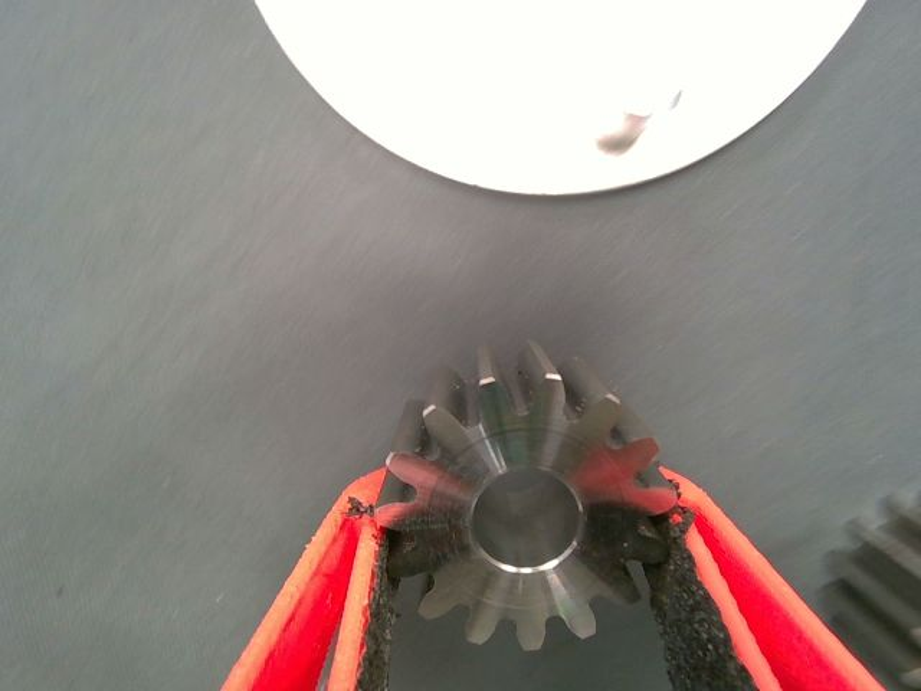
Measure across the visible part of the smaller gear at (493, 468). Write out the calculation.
Physical size ≈ 3.7 cm
Edge pixels: (433, 390), (593, 597)
Size in the image = √((593 − 433)² + (597 − 390)²) = 262 px
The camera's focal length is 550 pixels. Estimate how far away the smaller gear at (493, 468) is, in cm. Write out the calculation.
Distance = focal length × physical size / size in the image = 550 × 3.7 / 262 = 7.8 cm
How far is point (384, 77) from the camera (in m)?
0.119
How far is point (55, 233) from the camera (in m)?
0.129
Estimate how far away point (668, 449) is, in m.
0.135
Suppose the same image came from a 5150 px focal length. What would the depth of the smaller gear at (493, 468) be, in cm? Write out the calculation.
Distance = focal length × physical size / size in the image = 5150 × 3.7 / 262 = 72.7 cm
